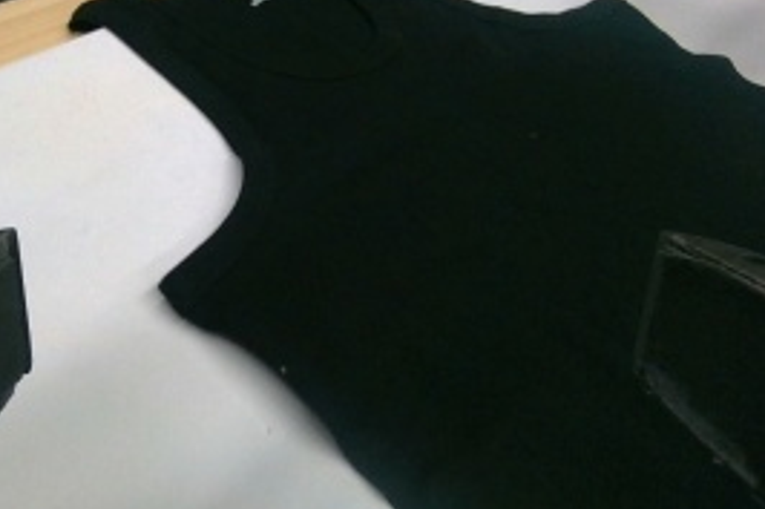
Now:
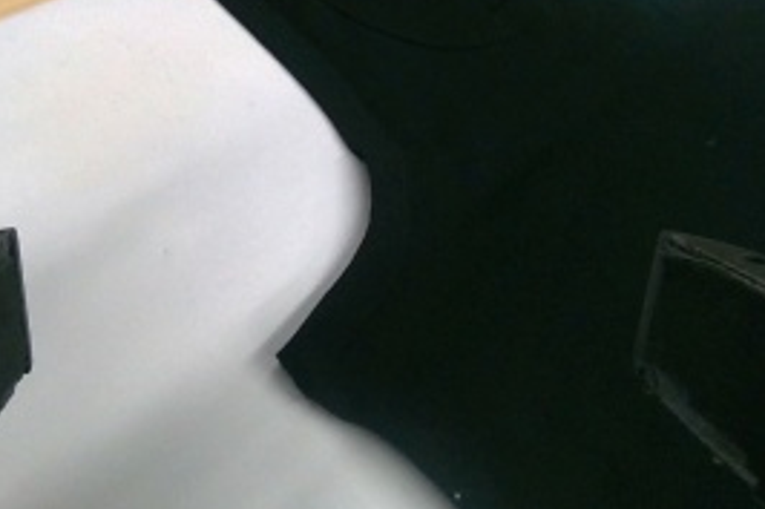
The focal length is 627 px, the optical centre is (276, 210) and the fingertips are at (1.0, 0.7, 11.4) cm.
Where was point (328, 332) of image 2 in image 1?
[200, 272]
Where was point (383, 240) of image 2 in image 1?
[249, 210]
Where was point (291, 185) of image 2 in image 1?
[185, 179]
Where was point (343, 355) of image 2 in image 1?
[212, 287]
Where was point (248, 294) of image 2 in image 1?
[145, 252]
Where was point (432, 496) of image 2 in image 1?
[268, 375]
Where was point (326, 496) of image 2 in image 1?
[191, 382]
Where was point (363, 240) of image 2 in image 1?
[233, 210]
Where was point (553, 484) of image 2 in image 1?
[365, 365]
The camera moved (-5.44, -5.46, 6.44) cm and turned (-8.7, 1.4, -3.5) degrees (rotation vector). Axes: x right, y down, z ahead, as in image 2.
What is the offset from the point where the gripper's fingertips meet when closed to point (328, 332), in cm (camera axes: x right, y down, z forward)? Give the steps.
Same point in image 1: (200, 272)
Lens distortion: small
With the camera's turn undone = (200, 272) rotated by (8.7, -1.4, 3.5) degrees = (184, 171)
Disparity in y = 171 - 332 = -161 px
Pixels from centre = 171 - 210 = -39 px
Depth = (focal length * move down - pixels from centre * move ahead) / disparity = (627 * (-5.46) - (-39) * 6.44) / (-161) = (-3423.42 - (-251.16)) / (-161) = -3172.26 / (-161) = 19.7 cm
Right of the camera = (x - centre x) * depth / focal length = (328 - 276) * 19.7 / 627 = 1.6 cm
Down from the camera = (y - centre y) * depth / focal length = (332 - 210) * 19.7 / 627 = 3.8 cm
From the fingertips = (right, down, depth) - fingertips = (1.6, 3.8, 19.7) - (1.0, 0.7, 11.4) = (0.6, 3.1, 8.3) cm
Between the fingers? no
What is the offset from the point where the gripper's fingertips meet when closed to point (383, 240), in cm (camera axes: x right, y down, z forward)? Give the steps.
Same point in image 1: (249, 210)
Lens distortion: small
With the camera's turn undone = (249, 210) rotated by (8.7, -1.4, 3.5) degrees = (236, 112)
Disparity in x = 236 - 383 = -147 px
Pixels from centre = 236 - 276 = -40 px
Depth = (focal length * move right - pixels from centre * move ahead) / disparity = (627 * (-5.44) - (-40) * 6.44) / (-147) = (-3410.88 - (-257.6)) / (-147) = -3153.28 / (-147) = 21.5 cm
Right of the camera = (x - centre x) * depth / focal length = (383 - 276) * 21.5 / 627 = 3.7 cm
Down from the camera = (y - centre y) * depth / focal length = (240 - 210) * 21.5 / 627 = 1.0 cm
From the fingertips = (right, down, depth) - fingertips = (3.7, 1.0, 21.5) - (1.0, 0.7, 11.4) = (2.7, 0.3, 10.1) cm
Between the fingers? no
